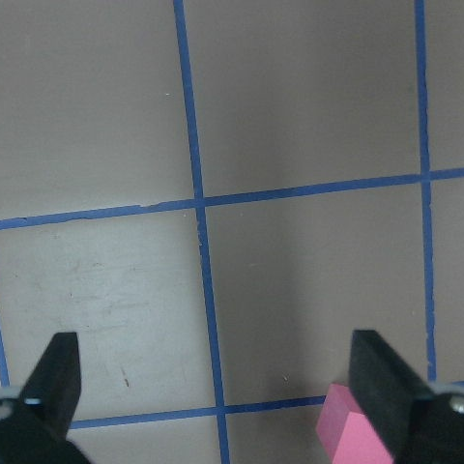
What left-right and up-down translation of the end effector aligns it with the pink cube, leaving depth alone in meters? Translate 0.150 m right and 0.225 m down.
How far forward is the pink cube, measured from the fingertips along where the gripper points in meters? Estimated 0.247 m.
